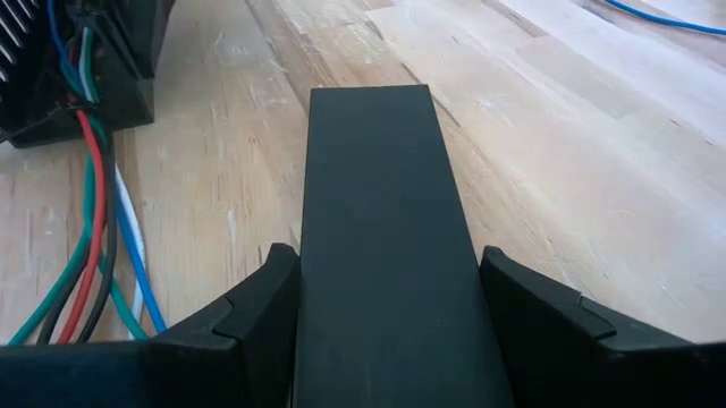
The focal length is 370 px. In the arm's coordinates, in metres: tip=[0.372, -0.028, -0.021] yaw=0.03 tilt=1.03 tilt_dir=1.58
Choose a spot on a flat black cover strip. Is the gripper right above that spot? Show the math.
Flat black cover strip: at (380, 237)
Spot straight below the gripper: (398, 268)
Gap right in the image ≈ -0.006 m
Gap up in the image ≈ 0.001 m
Image right, in the arm's axes = (cos(yaw), sin(yaw)) = (cos(0.03), sin(0.03)) = (1.000, 0.030)
Image up, in the arm's axes = (-sin(yaw), cos(yaw)) = (-0.030, 1.000)
Move = gap right * image right + gap up * image up = -0.006 * (1.000, 0.030) + 0.001 * (-0.030, 1.000) = (-0.006, 0.001) m
Goal = tip + move = (0.372, -0.028) + (-0.006, 0.001) = (0.366, -0.027) m
Distance to move = sqrt((-0.006)^2 + 0.001^2) = 0.006 m
Lined up (within 0.02 m)? 0.006 < 0.02, so yes
